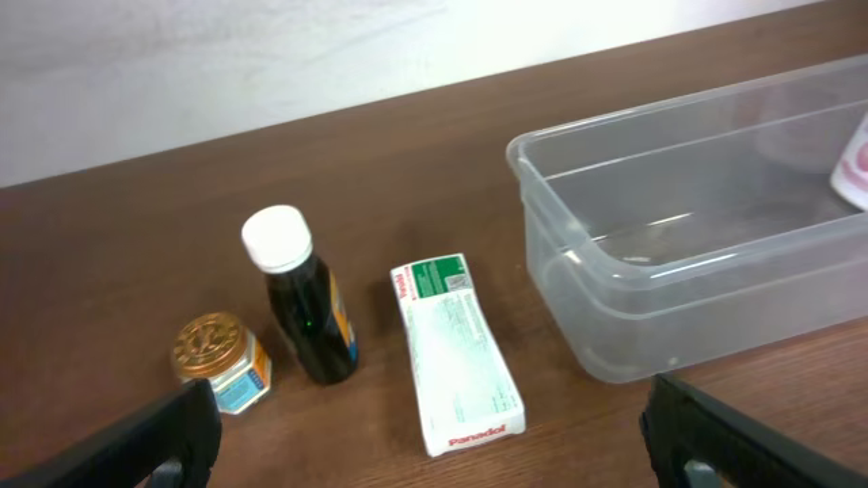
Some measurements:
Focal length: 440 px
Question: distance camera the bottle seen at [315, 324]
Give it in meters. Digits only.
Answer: 0.236

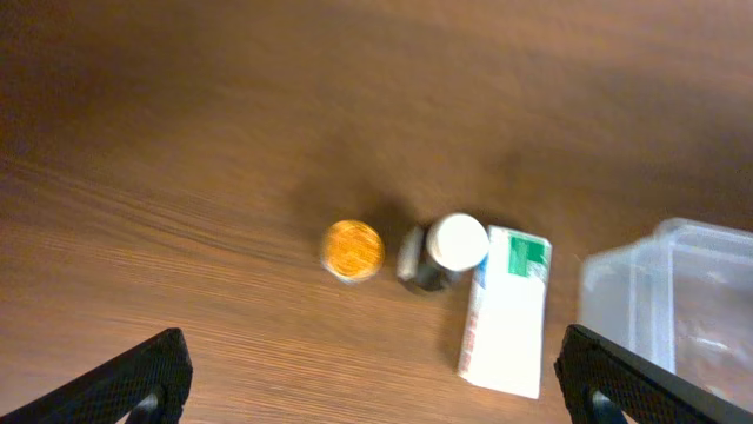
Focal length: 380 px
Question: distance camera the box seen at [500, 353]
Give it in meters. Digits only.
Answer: 0.284

